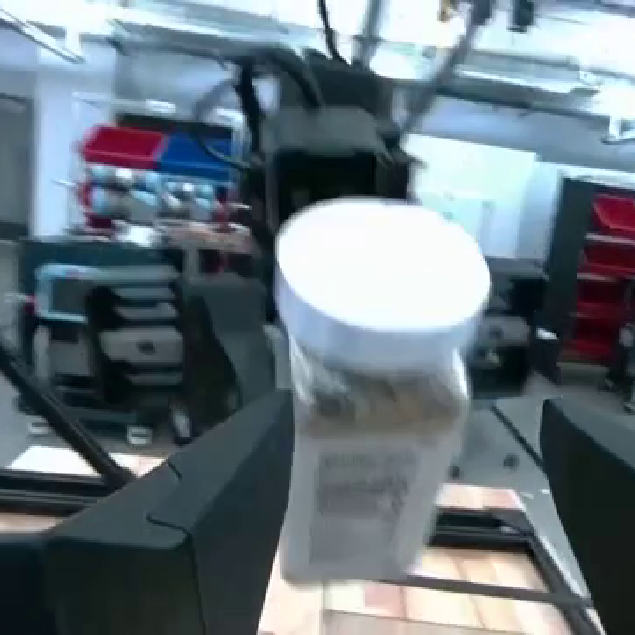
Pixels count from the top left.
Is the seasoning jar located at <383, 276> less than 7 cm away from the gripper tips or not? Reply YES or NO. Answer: YES
